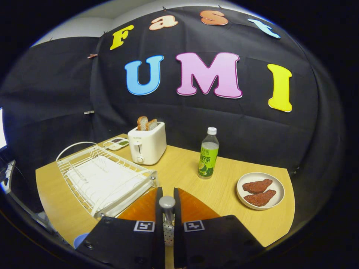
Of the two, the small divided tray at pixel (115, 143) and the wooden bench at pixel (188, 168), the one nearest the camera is the wooden bench.
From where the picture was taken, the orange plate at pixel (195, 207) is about 3.5 inches away.
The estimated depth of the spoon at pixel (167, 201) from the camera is 3.6 inches.
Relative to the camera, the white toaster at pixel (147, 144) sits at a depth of 17.8 inches.
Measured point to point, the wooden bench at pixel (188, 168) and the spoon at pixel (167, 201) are 15.9 inches apart.
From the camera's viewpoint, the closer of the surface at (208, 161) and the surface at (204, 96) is the surface at (208, 161).
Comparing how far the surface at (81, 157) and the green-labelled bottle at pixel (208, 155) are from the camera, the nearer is the green-labelled bottle at pixel (208, 155).
